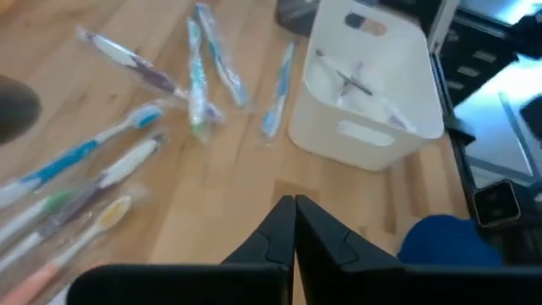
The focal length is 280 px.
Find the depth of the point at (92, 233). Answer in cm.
Roughly 21.0 centimetres
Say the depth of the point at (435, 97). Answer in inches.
Roughly 10.8 inches
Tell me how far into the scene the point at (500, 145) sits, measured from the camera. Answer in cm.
Roughly 178.0 centimetres
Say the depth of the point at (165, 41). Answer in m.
Roughly 0.340 metres
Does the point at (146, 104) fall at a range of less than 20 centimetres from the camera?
No
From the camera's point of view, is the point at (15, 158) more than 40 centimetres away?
No
